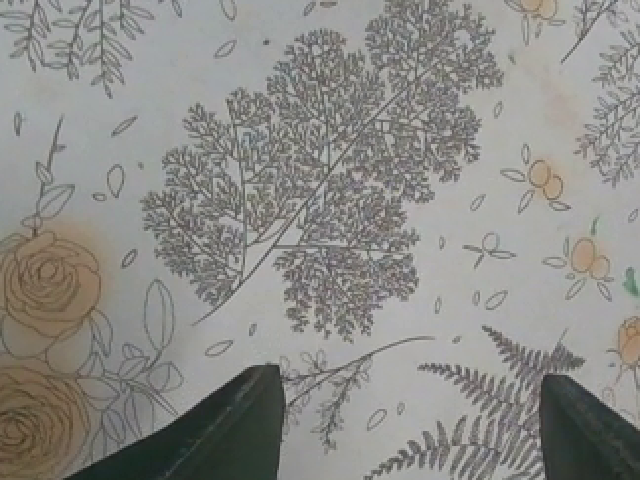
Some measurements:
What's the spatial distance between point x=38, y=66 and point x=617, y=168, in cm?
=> It comes to 20 cm.
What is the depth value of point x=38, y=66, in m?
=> It's about 0.22 m away.
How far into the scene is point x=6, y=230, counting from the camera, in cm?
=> It's 22 cm away.
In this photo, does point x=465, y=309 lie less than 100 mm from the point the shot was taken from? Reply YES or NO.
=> NO
